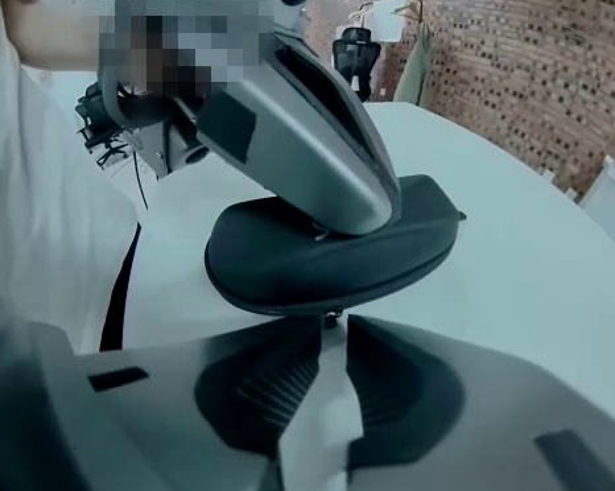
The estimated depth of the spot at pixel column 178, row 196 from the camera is 23.7 centimetres.
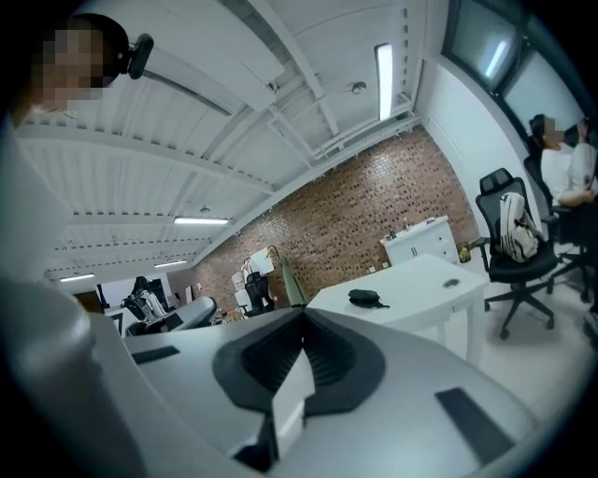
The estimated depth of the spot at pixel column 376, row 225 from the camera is 220.6 centimetres.
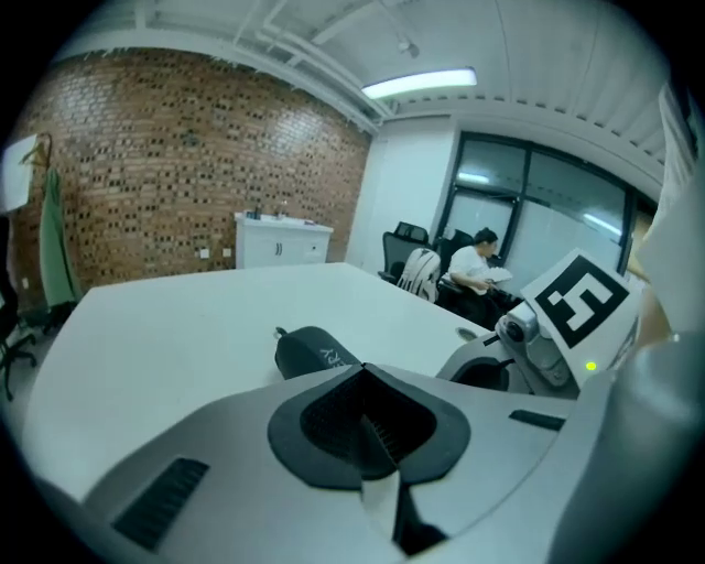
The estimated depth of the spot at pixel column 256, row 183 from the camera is 143.8 centimetres.
